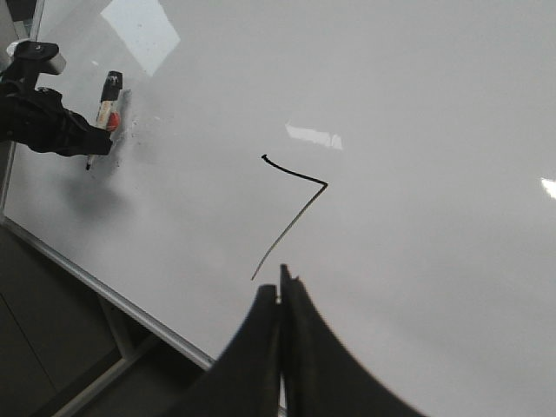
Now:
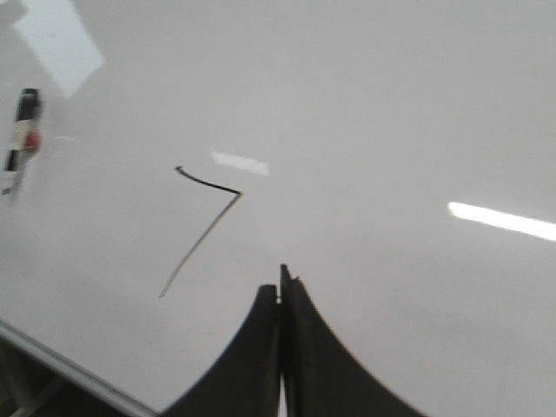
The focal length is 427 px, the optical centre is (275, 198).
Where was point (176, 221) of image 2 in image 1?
[262, 209]
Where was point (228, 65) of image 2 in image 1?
[317, 52]
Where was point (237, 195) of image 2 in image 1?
[324, 186]
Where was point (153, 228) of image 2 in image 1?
[240, 214]
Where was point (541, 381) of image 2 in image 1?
out of view
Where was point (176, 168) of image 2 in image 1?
[262, 157]
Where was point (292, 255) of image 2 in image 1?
[379, 249]
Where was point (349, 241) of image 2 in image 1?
[442, 238]
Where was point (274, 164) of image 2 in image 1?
[362, 155]
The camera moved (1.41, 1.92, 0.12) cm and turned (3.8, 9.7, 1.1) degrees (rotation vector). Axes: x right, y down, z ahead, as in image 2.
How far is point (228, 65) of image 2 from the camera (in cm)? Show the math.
In image 1: (317, 52)
Lens distortion: small
Without the rotation = (317, 52) rotated by (-3.8, -9.7, -1.1) degrees = (242, 83)
Shift in y = 83 - 65 = 18 px
Pixels from centre = 83 - 198 = -115 px
Depth = (focal length · move down - pixels from centre · move ahead) / shift = (427 · 1.92 - (-115) · 0.12) / 18 = (819.84 - (-13.8)) / 18 = 833.64 / 18 = 46.3 cm
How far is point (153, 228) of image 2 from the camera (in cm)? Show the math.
In image 1: (240, 214)
Lens distortion: small
Without the rotation = (240, 214) rotated by (-3.8, -9.7, -1.1) degrees = (166, 245)
Shift in y = 245 - 228 = 17 px
Pixels from centre = 245 - 198 = 47 px
Depth = (focal length · move down - pixels from centre · move ahead) / shift = (427 · 1.92 - 47 · 0.12) / 17 = (819.84 - 5.64) / 17 = 814.2 / 17 = 47.9 cm
